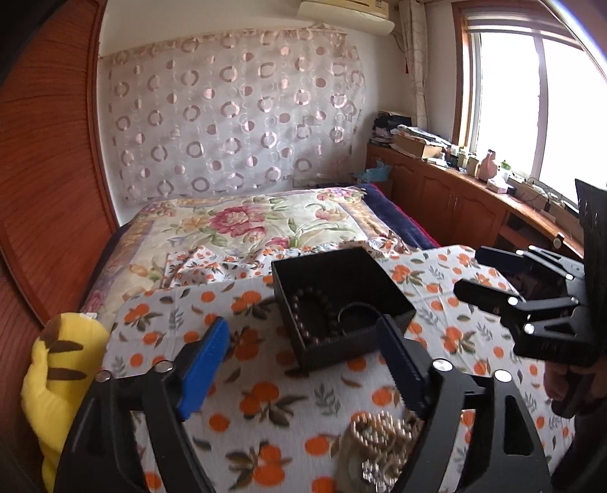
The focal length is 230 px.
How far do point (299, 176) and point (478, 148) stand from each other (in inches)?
65.74

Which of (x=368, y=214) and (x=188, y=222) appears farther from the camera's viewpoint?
(x=368, y=214)

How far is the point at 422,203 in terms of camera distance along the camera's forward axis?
5.152 ft

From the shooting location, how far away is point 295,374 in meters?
0.224

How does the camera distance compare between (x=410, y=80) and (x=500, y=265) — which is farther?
(x=410, y=80)

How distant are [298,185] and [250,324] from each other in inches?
79.27

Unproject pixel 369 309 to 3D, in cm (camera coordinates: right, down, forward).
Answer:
(8.4, 6.5, 28.3)

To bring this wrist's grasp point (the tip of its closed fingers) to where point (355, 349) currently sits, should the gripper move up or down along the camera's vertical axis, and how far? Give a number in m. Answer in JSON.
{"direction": "down", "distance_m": 0.058}

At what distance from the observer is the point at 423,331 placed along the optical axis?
264 millimetres

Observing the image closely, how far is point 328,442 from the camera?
163mm

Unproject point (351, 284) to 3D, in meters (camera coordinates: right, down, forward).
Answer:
(0.067, 0.036, 0.319)

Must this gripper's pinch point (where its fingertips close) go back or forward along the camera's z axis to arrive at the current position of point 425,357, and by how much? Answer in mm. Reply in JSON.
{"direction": "back", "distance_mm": 57}

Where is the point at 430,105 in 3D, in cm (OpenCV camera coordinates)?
(116.3, -139.0, 156.0)

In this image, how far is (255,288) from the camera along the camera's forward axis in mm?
328

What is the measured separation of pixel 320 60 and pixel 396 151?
1.057 metres

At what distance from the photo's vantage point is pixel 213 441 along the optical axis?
0.155 meters

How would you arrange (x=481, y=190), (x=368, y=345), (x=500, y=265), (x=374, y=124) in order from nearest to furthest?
(x=500, y=265), (x=368, y=345), (x=481, y=190), (x=374, y=124)

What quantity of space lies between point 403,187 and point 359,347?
1829mm

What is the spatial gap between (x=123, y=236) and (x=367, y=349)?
3.797 ft

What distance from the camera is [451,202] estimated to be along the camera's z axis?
4.273ft

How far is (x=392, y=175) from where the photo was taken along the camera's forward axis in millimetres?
1838

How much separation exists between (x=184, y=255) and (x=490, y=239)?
5.199ft

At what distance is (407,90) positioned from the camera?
169.0 cm

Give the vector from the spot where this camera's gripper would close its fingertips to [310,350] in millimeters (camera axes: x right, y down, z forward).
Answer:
(7, 45, 62)

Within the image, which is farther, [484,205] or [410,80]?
[410,80]

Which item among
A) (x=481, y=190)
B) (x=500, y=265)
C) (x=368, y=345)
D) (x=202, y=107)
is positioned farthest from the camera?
(x=202, y=107)

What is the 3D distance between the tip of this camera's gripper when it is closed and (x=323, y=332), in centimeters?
14.6
